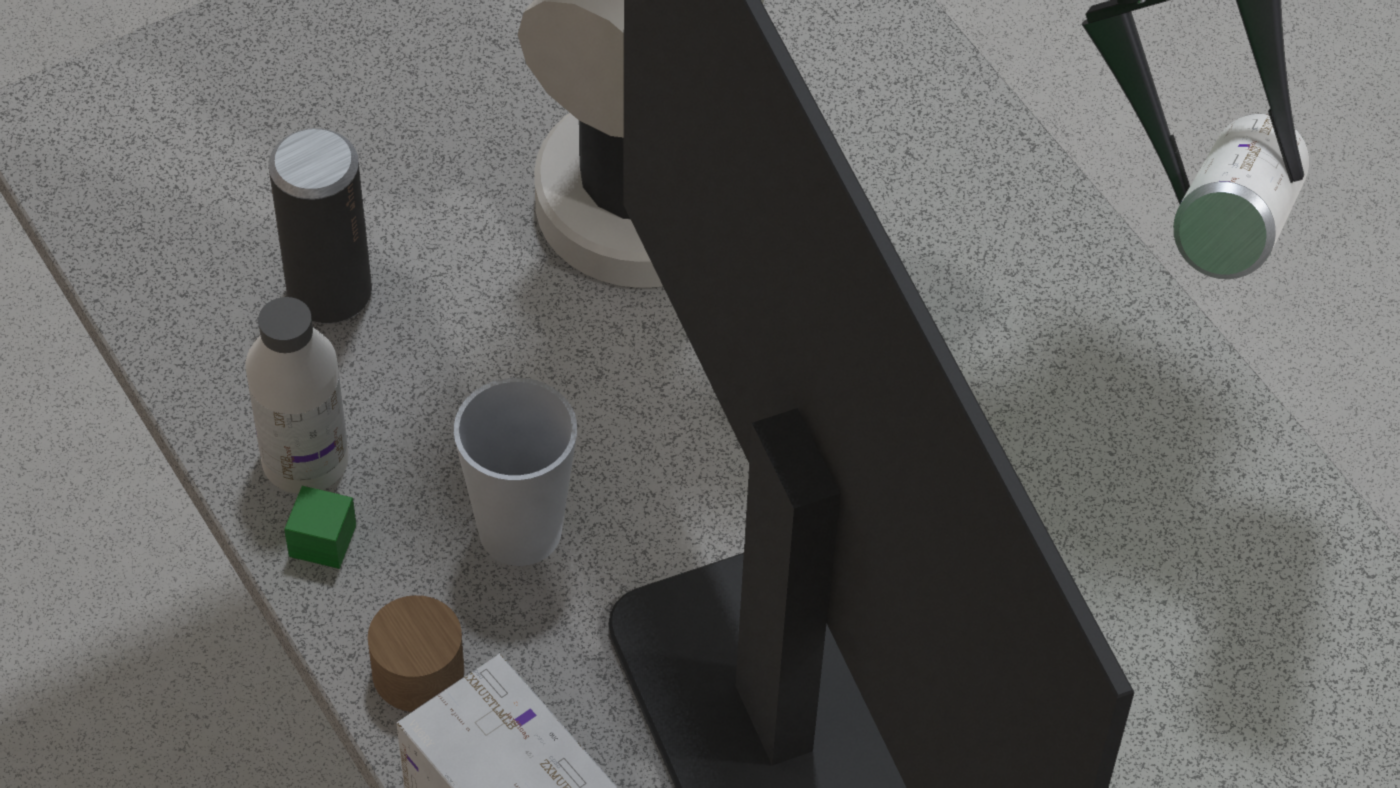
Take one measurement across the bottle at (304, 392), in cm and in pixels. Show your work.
True size ≈ 5.2 cm
Opposite edges: (251, 401), (340, 387)
Apparent size = √((340 − 251)² + (401 − 387)²) = 90 px
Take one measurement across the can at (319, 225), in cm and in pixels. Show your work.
True size ≈ 5.1 cm
Opposite edges: (278, 230), (364, 221)
Apparent size = √((364 − 278)² + (230 − 221)²) = 86 px
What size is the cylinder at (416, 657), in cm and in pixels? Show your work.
True size ≈ 6.2 cm
Opposite edges: (409, 596), (423, 704)
Apparent size = √((423 − 409)² + (704 − 596)²) = 109 px
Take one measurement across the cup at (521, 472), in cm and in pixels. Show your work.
True size ≈ 6.0 cm
Opposite edges: (463, 472), (570, 472)
Apparent size = 570 − 463 = 107 px
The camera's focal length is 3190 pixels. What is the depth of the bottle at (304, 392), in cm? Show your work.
Distance = focal length × true size ÷ apparent size = 3190 × 5.2 ÷ 90 = 184.3 cm
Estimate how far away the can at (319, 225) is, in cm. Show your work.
Distance = focal length × true size ÷ apparent size = 3190 × 5.1 ÷ 86 = 189.2 cm
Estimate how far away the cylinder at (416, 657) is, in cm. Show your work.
Distance = focal length × true size ÷ apparent size = 3190 × 6.2 ÷ 109 = 181.4 cm
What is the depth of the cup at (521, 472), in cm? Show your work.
Distance = focal length × true size ÷ apparent size = 3190 × 6.0 ÷ 107 = 178.9 cm
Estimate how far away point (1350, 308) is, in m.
2.796
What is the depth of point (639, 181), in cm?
179.5
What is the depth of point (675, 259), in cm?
177.0
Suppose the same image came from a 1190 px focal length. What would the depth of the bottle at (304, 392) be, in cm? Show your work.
Distance = focal length × true size ÷ apparent size = 1190 × 5.2 ÷ 90 = 68.8 cm
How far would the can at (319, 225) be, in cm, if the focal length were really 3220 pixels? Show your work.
Distance = focal length × true size ÷ apparent size = 3220 × 5.1 ÷ 86 = 191.0 cm
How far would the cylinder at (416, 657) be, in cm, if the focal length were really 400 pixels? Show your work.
Distance = focal length × true size ÷ apparent size = 400 × 6.2 ÷ 109 = 22.8 cm
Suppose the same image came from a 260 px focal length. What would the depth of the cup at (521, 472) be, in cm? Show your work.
Distance = focal length × true size ÷ apparent size = 260 × 6.0 ÷ 107 = 14.6 cm
